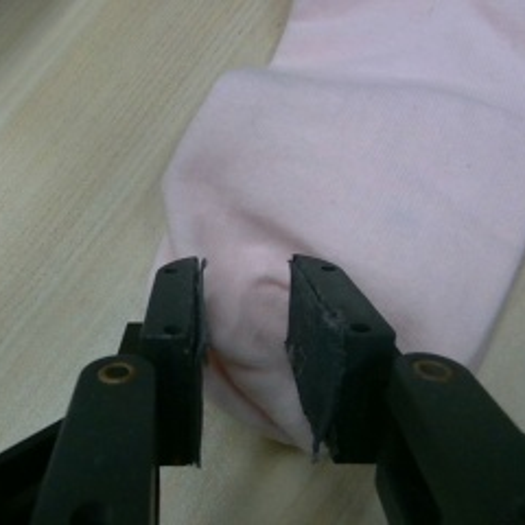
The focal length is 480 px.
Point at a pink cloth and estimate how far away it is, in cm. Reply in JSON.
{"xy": [370, 156], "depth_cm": 11.2}
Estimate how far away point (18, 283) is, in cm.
13.6
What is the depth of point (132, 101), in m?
0.150
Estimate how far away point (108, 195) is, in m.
0.141
